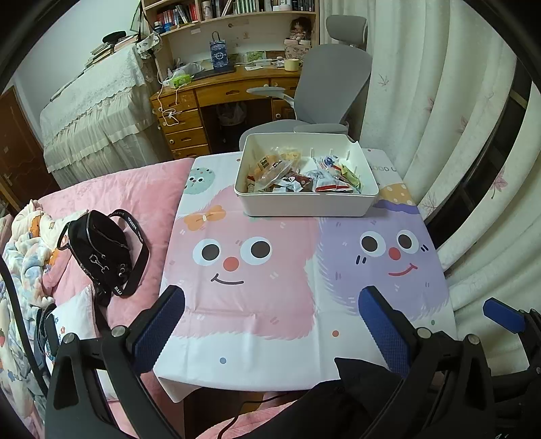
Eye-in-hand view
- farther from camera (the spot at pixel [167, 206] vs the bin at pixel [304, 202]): the spot at pixel [167, 206]
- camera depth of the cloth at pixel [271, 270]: 16.3 inches
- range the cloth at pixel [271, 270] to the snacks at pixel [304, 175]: 8.8 inches
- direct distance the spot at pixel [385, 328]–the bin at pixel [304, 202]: 14.5 inches
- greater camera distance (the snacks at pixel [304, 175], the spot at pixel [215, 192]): the spot at pixel [215, 192]
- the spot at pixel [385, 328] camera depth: 3.1 inches
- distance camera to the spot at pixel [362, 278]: 15.2 inches
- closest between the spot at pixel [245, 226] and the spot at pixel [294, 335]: the spot at pixel [294, 335]
